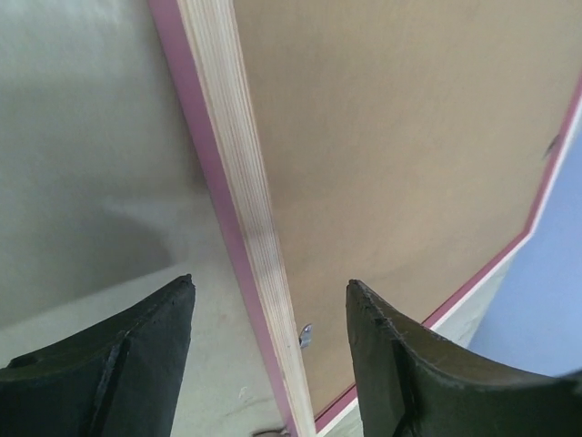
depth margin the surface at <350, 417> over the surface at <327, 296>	15.2 cm
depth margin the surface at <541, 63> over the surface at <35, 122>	15.9 cm
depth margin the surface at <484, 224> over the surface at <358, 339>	22.1 cm
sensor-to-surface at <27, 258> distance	11.9 cm
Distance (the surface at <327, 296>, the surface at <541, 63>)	21.5 cm
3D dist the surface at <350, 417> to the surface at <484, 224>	22.4 cm
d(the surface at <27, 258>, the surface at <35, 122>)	4.3 cm
